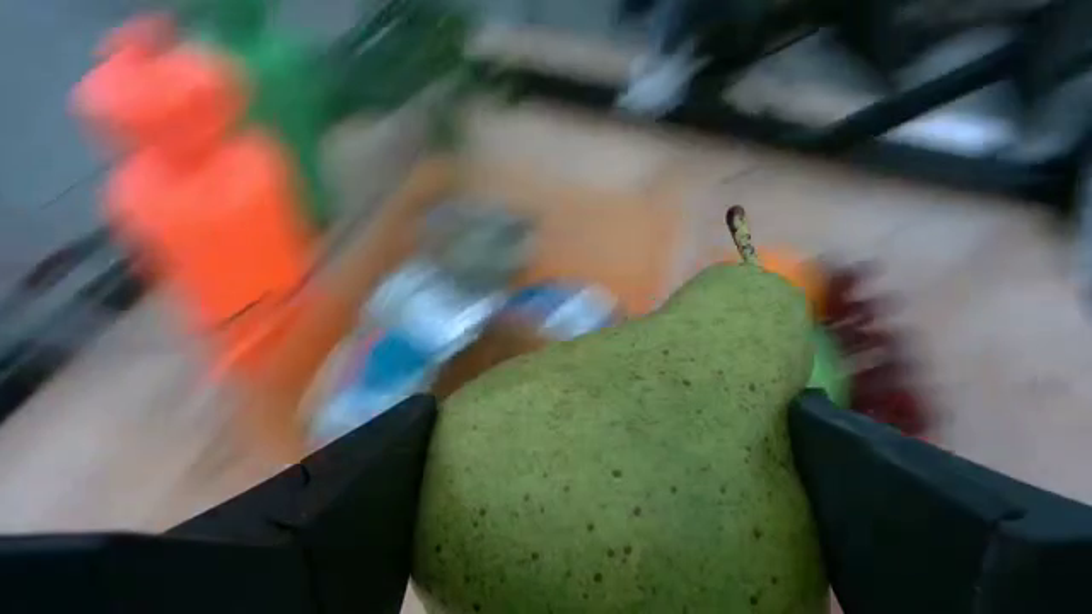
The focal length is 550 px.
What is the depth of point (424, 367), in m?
0.261
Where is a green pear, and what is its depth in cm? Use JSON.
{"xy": [616, 502], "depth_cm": 7.7}
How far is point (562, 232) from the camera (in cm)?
44.1
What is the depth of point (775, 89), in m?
0.628
